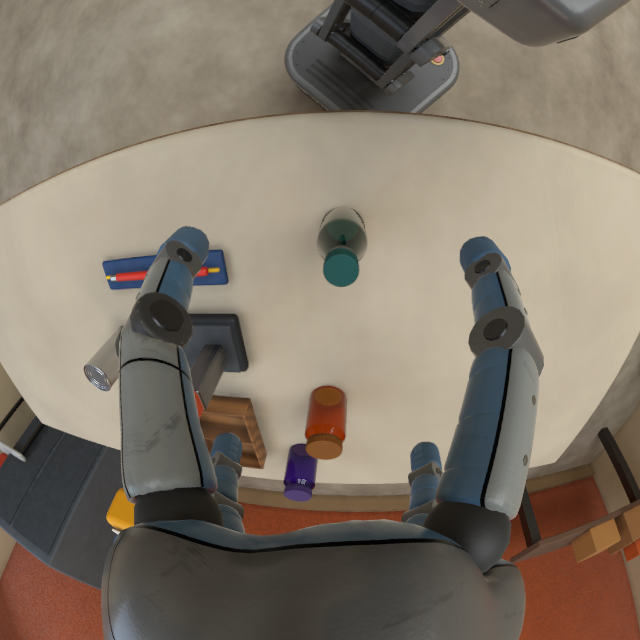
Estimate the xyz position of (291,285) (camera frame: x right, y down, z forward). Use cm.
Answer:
(-4.4, -5.4, 47.1)

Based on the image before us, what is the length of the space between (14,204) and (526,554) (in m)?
2.933

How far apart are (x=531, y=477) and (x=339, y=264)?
3.389m

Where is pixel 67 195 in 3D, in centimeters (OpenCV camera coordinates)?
(-46.9, -23.1, 39.6)

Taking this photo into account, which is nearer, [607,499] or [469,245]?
[469,245]

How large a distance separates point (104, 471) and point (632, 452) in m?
4.664

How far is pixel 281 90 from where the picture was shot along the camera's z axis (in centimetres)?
91.8

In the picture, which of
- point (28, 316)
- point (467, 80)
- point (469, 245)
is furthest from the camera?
point (467, 80)

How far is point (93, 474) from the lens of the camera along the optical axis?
5.150 ft

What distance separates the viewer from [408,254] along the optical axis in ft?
1.403

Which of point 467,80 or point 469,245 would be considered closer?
point 469,245

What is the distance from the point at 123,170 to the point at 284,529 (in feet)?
9.190

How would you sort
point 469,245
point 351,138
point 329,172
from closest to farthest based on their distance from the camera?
1. point 469,245
2. point 351,138
3. point 329,172

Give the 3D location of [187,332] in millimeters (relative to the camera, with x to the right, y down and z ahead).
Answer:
(-30, 3, 64)

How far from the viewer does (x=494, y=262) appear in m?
0.077

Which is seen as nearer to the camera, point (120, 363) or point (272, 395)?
point (120, 363)

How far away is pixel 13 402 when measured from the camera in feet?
6.655

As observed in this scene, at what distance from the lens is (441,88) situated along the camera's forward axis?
0.686 m

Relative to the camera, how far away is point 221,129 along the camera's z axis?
347 mm

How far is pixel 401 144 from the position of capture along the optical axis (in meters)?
0.344

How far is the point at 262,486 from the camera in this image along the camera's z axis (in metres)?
2.507

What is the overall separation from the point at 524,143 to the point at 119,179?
0.621m

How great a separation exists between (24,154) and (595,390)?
9.081 feet
